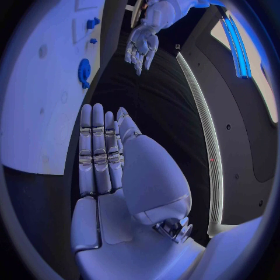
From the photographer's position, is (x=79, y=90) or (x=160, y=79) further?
(x=160, y=79)

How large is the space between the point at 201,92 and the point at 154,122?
167.1 cm

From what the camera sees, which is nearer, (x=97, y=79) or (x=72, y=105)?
(x=72, y=105)

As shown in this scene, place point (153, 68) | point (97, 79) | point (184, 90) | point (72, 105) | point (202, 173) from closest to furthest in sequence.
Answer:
point (72, 105) < point (97, 79) < point (202, 173) < point (153, 68) < point (184, 90)

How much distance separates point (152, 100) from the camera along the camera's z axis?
3.046 ft

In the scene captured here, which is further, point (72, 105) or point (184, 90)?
point (184, 90)

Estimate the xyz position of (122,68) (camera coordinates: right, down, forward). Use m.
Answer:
(-0.204, -0.782, 0.880)

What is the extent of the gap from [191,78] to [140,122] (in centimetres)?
215.2

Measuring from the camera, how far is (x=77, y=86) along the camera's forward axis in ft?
0.557

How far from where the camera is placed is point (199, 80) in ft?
4.625

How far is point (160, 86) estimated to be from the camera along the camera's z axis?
43.33 inches

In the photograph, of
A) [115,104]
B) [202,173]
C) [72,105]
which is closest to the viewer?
[72,105]

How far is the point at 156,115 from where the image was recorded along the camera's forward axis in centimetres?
88.2

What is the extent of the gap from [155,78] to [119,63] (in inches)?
22.98

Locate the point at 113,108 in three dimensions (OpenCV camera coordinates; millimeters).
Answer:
(-230, -228, 677)

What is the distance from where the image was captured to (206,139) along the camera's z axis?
1.203 metres

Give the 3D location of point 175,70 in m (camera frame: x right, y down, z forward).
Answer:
(1.011, -1.465, 1.621)

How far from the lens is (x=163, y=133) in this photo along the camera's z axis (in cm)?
84.9

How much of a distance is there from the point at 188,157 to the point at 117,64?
4.541ft

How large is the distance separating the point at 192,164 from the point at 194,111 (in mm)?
1039

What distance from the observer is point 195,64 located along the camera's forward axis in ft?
4.626

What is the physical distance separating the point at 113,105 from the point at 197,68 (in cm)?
232.4

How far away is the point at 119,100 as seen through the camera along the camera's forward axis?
28.81 inches
